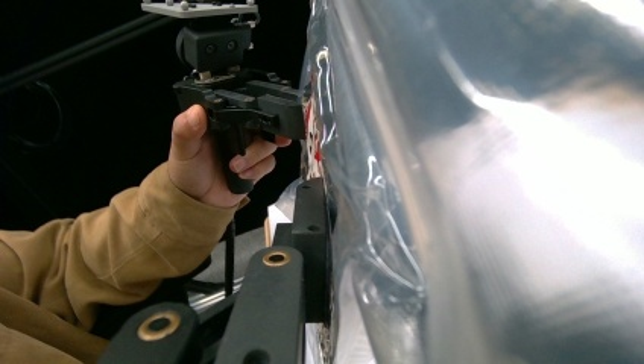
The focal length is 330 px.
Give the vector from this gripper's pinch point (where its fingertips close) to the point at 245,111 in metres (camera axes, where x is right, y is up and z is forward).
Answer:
(-0.061, 0.058, 0.116)

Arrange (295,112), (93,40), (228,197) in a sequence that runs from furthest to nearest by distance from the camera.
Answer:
(93,40)
(228,197)
(295,112)

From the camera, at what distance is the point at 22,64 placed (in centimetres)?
99.5

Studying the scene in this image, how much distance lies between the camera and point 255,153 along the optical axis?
10.99 inches

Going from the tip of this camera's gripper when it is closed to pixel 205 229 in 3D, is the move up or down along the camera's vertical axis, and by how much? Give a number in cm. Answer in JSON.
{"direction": "down", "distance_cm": 3.8}

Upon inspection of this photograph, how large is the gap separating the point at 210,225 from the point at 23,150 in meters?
1.223

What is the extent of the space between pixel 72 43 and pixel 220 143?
106.4cm

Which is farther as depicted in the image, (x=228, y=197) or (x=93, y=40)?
(x=93, y=40)

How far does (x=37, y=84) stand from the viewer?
105.1cm

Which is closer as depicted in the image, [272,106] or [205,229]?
[272,106]

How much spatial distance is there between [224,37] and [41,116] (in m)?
1.199

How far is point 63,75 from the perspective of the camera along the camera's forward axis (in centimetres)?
105.4

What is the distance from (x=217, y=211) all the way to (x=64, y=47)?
1.071 metres

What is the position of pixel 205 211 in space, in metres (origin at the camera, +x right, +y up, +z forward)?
(-0.110, -0.027, 0.316)

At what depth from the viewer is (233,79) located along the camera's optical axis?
26.9cm

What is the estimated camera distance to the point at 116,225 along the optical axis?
33.0 cm

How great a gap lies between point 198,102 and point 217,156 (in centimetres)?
6.3

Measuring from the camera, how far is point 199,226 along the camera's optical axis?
1.059ft

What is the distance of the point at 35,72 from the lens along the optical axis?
100.7 cm

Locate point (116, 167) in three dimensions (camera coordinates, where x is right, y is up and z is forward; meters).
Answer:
(-0.768, 0.059, 1.229)

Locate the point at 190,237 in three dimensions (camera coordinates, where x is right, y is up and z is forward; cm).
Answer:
(-12.9, -5.4, 32.6)

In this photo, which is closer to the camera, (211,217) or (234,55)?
(234,55)

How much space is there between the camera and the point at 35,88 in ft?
3.459

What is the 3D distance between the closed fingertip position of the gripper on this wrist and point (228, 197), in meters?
0.230

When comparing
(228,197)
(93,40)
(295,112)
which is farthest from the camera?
(93,40)

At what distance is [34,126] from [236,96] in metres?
1.253
